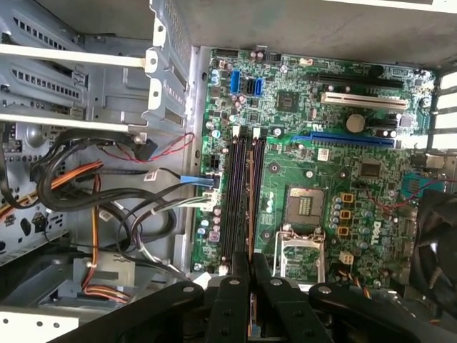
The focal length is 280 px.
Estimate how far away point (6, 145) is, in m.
0.225
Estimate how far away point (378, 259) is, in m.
0.311
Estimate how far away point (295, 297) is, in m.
0.101
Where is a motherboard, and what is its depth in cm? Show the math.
Location: (307, 155)
Opposite edges: (202, 160), (428, 179)
Span in the image = sqrt((428 - 202)^2 + (179 - 160)^2) = 227 px
Physical span ≈ 23.6 cm
Distance = focal length * physical span / span in the image = 280 * 23.6 / 227 = 29.1 cm
